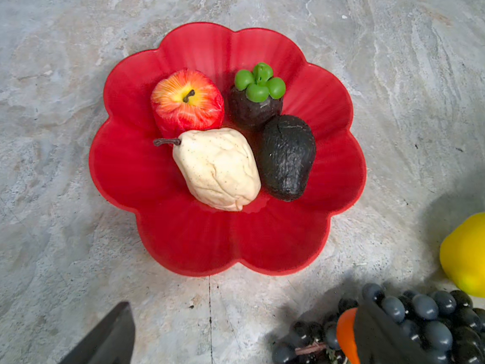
Which edge of the image, right or left, should be trimmed inward to remove the dark bumpy avocado-like fruit @ (x=288, y=140) while keeping the apple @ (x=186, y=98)? -> Right
Seen from the camera, in which direction would pushing the apple sideways first bring it nearer to the dark bumpy avocado-like fruit @ (x=288, y=140): left or right? -> Right
Claim one says the red flower-shaped fruit bowl @ (x=197, y=239) is the smaller object; claim two says the dark bumpy avocado-like fruit @ (x=288, y=140) is the smaller object. Which is right, claim one or claim two? -> Claim two
Suppose you set the red flower-shaped fruit bowl @ (x=197, y=239) and the dark bumpy avocado-like fruit @ (x=288, y=140) one over the other. Which one could fully conceal the other beneath it, the red flower-shaped fruit bowl @ (x=197, y=239) or the dark bumpy avocado-like fruit @ (x=288, y=140)? -> The red flower-shaped fruit bowl
